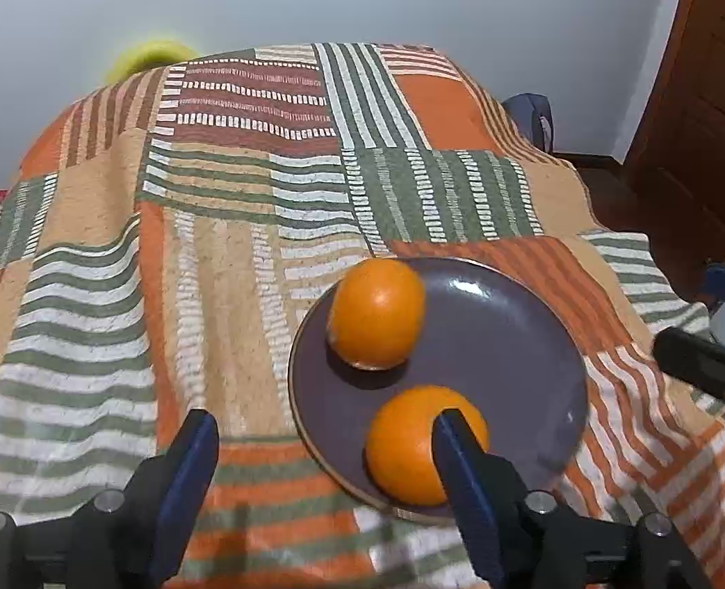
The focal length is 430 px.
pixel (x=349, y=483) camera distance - 20.8 cm.
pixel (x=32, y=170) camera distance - 34.4 cm.
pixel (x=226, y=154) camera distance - 38.1 cm.
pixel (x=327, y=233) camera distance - 37.0 cm.
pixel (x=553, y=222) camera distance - 47.5 cm.
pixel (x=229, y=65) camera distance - 46.9 cm.
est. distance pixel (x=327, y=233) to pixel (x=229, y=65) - 29.2 cm.
